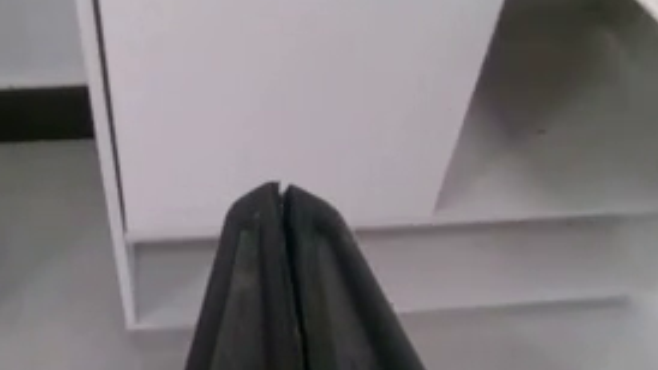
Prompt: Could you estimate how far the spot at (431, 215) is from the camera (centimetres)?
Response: 74.5 centimetres

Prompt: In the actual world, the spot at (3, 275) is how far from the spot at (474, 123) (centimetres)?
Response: 53.1 centimetres

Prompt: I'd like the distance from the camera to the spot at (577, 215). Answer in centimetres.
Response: 77.1 centimetres

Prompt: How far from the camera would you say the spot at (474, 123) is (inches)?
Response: 32.2 inches

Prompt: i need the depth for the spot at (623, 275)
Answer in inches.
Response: 35.6 inches

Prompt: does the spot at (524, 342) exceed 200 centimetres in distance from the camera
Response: no

